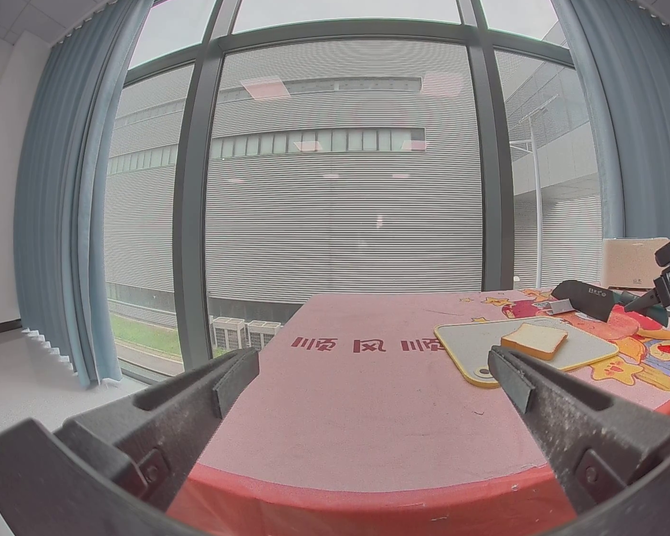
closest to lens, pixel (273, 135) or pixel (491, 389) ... pixel (491, 389)
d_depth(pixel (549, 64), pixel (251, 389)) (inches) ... 21
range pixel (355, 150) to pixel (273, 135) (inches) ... 17
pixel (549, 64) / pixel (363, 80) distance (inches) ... 45
